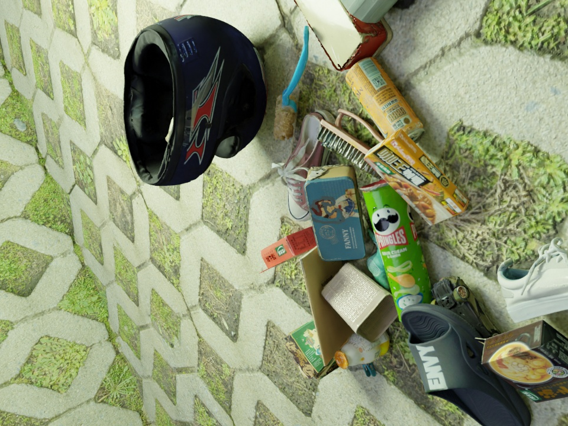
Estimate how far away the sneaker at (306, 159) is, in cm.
101.4
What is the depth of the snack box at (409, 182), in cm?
80.6
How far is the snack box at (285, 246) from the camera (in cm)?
107.6
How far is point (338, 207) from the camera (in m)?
0.918
